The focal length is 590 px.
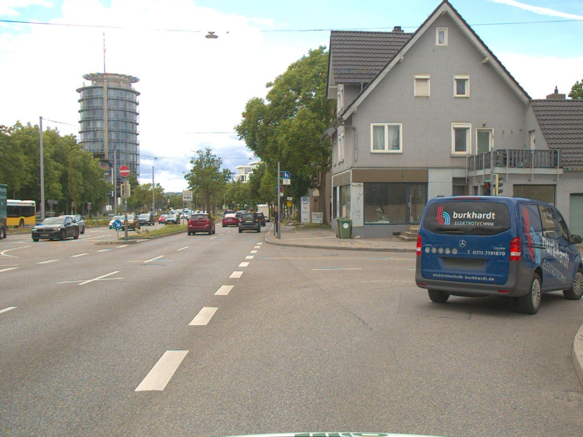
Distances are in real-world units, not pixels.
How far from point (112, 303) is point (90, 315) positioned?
1407 mm

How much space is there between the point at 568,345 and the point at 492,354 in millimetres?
1308

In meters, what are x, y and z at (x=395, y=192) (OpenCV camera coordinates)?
(6.77, -1.61, 38.02)

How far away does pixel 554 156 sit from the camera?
88.5 feet

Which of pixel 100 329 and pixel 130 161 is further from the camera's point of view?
pixel 130 161

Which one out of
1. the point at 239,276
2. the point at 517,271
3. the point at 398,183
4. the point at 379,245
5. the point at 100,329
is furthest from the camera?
the point at 398,183

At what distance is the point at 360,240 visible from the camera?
2981 cm

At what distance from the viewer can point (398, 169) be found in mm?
31136

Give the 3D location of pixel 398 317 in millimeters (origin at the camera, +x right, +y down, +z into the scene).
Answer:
(1617, 1425, 8871)

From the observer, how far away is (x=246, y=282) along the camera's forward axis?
43.1 feet

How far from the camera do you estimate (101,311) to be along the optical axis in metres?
9.09

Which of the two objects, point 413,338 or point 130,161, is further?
point 130,161

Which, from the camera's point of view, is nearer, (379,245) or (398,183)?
(379,245)

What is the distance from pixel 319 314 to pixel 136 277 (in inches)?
262

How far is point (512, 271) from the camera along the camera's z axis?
8.90 metres

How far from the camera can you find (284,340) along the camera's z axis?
716 cm

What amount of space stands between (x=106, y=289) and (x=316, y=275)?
17.0 ft

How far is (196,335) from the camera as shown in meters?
7.35

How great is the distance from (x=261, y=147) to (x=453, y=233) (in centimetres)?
4054

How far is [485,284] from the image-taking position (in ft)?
29.8

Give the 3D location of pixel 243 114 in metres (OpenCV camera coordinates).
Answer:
(-4.14, -8.56, 51.06)

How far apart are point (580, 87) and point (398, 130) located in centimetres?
1703

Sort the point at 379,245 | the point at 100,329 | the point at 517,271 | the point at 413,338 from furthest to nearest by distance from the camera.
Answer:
the point at 379,245
the point at 517,271
the point at 100,329
the point at 413,338
